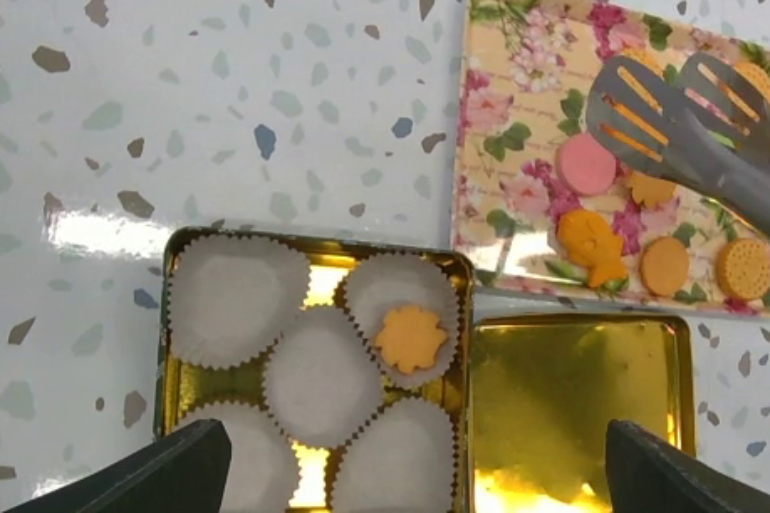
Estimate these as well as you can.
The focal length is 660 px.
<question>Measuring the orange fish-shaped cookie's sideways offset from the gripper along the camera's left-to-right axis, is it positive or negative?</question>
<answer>positive</answer>
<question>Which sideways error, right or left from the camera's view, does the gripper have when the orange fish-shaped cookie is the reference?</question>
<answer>left</answer>
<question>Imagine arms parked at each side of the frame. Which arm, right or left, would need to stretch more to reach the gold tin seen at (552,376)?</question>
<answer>left</answer>
